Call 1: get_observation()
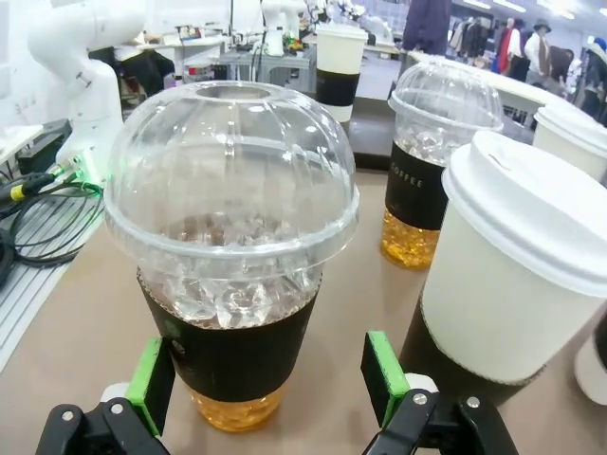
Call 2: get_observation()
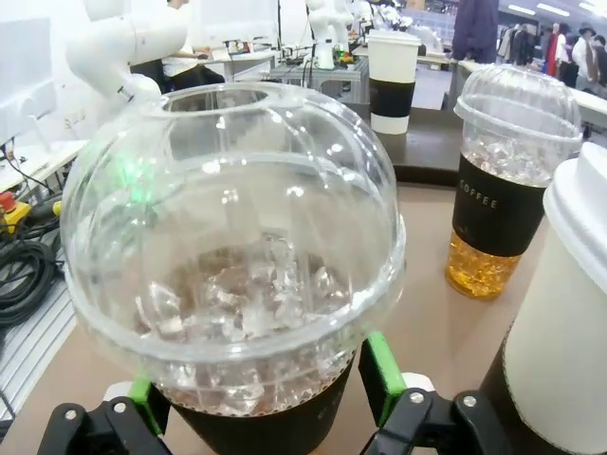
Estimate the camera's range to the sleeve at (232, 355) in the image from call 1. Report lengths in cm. 11.3
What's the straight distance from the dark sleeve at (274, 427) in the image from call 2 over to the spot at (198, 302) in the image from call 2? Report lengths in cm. 4.9
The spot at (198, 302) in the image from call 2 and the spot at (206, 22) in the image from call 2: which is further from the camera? spot at (206, 22) in the image from call 2
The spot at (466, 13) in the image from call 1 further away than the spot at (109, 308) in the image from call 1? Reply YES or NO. YES
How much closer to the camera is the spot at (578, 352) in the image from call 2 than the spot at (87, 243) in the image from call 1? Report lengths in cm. 23.9
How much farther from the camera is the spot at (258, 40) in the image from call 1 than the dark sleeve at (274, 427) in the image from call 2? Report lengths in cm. 211.8
